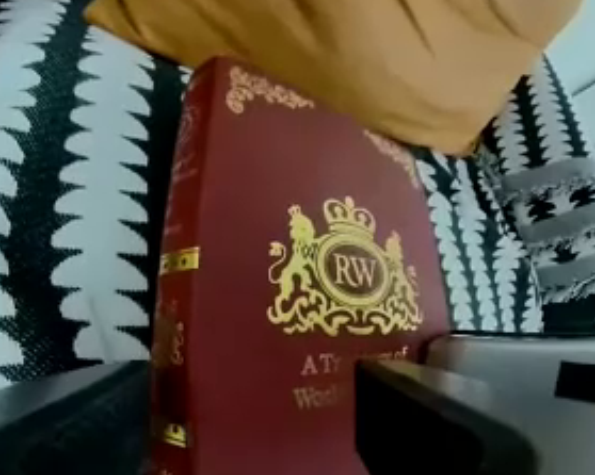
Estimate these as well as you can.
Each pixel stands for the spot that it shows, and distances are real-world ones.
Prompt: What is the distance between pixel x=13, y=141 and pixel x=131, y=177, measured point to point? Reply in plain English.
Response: That's roughly 6.4 centimeters.

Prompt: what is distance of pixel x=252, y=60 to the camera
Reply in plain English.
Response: Maybe 21.7 centimeters.

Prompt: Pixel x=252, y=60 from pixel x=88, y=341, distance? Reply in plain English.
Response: Roughly 21.1 centimeters.

